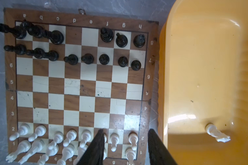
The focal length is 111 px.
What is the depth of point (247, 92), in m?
0.181
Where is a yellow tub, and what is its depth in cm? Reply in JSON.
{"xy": [212, 44], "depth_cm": 18.7}
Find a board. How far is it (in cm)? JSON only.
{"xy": [78, 85], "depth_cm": 18.0}
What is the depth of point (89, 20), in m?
0.170
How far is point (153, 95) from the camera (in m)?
0.199
